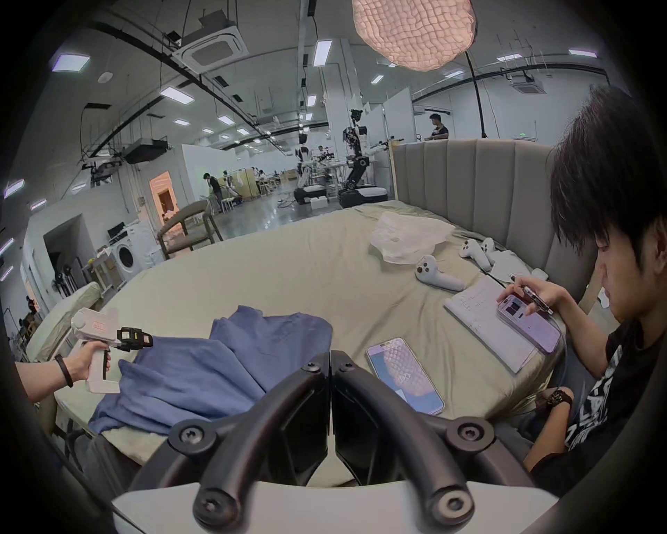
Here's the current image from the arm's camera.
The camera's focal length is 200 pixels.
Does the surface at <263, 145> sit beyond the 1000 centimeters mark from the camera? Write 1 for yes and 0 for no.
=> 0
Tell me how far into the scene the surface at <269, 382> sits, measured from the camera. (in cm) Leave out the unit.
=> 28.3
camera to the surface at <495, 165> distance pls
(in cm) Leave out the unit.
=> 43.4
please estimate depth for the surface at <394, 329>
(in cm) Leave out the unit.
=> 35.4
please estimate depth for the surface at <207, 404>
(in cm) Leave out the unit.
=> 23.4
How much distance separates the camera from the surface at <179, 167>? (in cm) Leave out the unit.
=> 510.3
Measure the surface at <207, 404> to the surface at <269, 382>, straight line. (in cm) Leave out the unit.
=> 12.2
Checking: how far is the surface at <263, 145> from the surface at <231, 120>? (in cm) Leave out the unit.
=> 174.9
